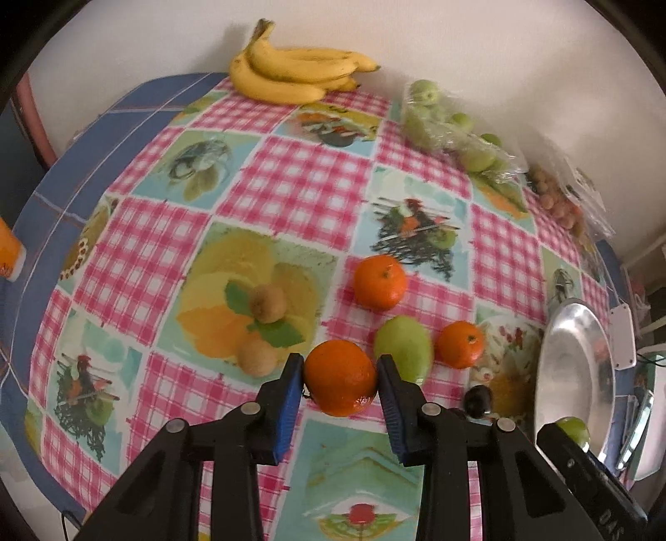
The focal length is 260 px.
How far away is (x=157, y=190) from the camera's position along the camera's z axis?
0.20 meters

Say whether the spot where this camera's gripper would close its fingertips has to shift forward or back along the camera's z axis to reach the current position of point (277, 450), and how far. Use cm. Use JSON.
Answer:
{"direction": "back", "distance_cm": 7.0}

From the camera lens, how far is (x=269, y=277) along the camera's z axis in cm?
18.6

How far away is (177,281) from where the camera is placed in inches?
6.75

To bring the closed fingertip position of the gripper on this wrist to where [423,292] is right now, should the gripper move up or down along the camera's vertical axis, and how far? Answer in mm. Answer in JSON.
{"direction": "up", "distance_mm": 35}

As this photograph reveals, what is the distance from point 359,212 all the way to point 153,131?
1.018 ft

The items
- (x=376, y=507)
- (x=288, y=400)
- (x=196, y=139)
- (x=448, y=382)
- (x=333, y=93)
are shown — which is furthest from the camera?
(x=333, y=93)

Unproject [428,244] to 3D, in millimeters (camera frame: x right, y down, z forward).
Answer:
(85, -45, 223)

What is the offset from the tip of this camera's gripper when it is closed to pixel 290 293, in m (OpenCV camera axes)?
(-0.034, -0.034, 0.054)

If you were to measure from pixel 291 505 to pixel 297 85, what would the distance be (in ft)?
1.44

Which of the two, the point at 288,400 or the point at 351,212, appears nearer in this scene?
the point at 288,400

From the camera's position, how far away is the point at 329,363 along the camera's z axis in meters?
0.10

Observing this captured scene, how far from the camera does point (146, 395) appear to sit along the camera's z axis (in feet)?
0.45

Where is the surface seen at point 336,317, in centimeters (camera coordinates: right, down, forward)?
(0.0, 1.8, 18.4)

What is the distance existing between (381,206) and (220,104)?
282 millimetres

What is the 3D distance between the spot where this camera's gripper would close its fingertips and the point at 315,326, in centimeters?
5.2

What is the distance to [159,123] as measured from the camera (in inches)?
9.34

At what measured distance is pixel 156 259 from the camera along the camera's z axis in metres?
0.17

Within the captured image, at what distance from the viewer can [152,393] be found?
0.453 ft

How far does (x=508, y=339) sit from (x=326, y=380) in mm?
198

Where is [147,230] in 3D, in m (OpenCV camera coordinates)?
(-0.173, -0.057, 0.181)

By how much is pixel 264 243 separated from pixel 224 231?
0.121 feet

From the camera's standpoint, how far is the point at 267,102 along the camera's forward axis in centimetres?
27.7

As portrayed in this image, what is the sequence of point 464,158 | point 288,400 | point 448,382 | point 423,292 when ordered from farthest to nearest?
point 464,158 > point 423,292 > point 448,382 > point 288,400

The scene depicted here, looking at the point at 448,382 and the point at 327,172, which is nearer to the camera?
the point at 448,382

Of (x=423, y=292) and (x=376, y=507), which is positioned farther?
(x=423, y=292)
